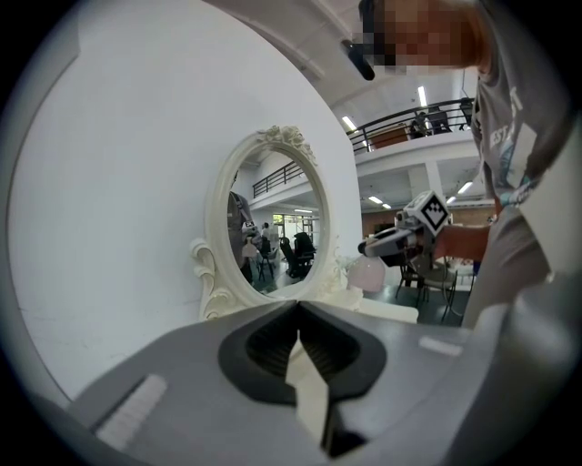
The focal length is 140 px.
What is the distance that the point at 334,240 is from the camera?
2.312 feet

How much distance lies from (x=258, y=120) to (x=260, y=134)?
0.080 m

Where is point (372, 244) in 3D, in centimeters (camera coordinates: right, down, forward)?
(16.5, 2.6, 26.3)

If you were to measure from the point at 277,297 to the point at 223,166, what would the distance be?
1.593ft

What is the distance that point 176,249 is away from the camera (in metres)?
0.283

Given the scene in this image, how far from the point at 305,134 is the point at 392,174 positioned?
3276mm

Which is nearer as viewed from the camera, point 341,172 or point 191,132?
point 191,132

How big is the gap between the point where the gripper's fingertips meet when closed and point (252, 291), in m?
0.342

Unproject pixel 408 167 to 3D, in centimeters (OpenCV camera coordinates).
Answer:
(242.5, -134.7, 222.7)

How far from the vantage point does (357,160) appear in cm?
293.1

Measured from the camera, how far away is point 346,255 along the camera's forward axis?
856 millimetres

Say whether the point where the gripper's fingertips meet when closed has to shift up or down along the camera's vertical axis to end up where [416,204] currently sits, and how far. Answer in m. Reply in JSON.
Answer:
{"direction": "up", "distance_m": 0.113}

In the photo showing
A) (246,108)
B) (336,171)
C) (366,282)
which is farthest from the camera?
(336,171)

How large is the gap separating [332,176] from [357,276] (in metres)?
0.670

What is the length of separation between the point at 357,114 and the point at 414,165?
3156 mm

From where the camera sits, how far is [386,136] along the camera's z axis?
2.517 meters

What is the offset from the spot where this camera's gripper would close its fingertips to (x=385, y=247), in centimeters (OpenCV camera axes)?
(17.5, -2.3, 13.4)

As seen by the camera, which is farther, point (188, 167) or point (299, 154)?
point (299, 154)

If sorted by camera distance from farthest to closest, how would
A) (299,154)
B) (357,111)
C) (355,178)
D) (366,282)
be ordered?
(357,111)
(355,178)
(299,154)
(366,282)

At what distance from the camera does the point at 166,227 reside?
26.8 centimetres

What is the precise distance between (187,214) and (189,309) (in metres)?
0.259

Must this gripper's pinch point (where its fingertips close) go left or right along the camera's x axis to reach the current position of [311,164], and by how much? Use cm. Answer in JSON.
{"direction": "right", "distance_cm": 7.3}

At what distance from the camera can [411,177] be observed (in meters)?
2.715

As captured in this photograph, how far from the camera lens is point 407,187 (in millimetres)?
3564

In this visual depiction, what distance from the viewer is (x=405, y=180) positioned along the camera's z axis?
310.4 cm

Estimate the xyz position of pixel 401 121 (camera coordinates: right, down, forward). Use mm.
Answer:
(2557, -2619, 2199)

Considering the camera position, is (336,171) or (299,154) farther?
(336,171)
